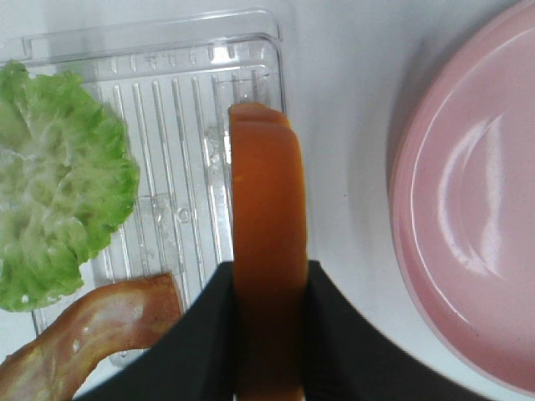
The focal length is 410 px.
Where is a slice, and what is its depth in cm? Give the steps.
Pixel: (268, 180)
Edge pixels: (234, 253), (305, 251)
Size in pixels = sqrt((305 - 234)^2 + (253 - 251)^2) = 71 px
Physical size ≈ 1.7 cm
Distance = focal length * physical size / size in pixels = 410 * 1.7 / 71 = 9.8 cm
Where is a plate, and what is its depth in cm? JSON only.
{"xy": [463, 188], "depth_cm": 22.3}
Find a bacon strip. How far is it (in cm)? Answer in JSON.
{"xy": [121, 317], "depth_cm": 24.8}
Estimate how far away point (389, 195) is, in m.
0.233
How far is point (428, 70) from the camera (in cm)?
22.0
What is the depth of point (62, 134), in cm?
21.5
